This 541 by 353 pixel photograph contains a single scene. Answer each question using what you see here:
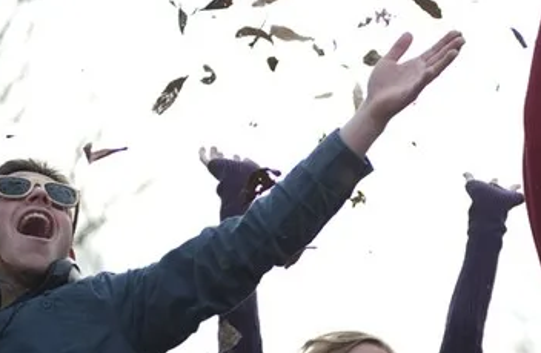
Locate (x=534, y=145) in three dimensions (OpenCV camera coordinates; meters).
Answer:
(0.76, -0.09, 5.49)

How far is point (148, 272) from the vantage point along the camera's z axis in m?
5.18

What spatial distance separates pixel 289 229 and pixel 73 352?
68 centimetres

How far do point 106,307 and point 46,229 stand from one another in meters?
0.42

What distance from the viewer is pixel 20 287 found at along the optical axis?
216 inches

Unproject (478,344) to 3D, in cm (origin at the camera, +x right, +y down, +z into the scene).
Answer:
(66, 53, 604)

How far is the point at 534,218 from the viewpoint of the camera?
5534 millimetres

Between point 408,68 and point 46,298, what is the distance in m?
1.17

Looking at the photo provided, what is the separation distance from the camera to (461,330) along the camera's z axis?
6017 mm

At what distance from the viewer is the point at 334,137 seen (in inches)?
199

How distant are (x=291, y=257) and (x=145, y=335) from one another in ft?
1.50

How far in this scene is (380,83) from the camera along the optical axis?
16.8 ft

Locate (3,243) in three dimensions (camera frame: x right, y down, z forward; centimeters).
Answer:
(-75, 19, 548)

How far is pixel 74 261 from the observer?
554 cm

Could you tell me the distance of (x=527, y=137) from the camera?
5.53m

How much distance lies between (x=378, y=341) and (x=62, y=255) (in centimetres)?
117

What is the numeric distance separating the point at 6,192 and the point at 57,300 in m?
0.45

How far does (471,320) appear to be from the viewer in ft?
19.8
